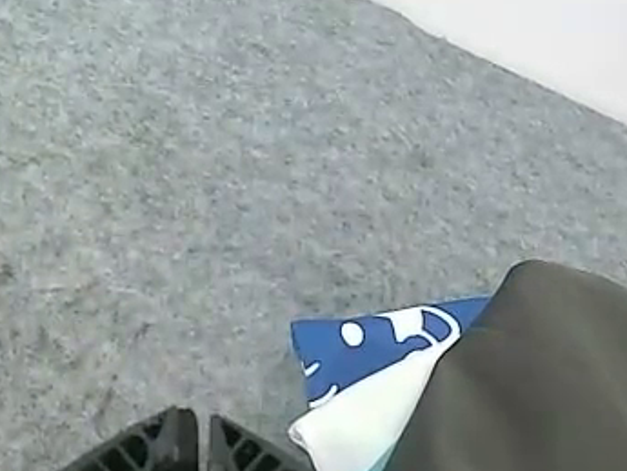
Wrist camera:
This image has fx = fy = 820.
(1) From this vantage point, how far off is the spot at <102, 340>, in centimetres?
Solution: 31.8 centimetres.
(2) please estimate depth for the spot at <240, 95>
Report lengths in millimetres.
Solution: 447 millimetres.
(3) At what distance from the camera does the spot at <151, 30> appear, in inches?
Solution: 17.7 inches.
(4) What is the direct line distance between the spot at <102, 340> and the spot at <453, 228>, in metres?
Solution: 0.214 metres.
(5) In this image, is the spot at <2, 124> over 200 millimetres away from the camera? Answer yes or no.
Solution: Yes.
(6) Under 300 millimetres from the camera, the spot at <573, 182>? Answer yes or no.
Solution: No.
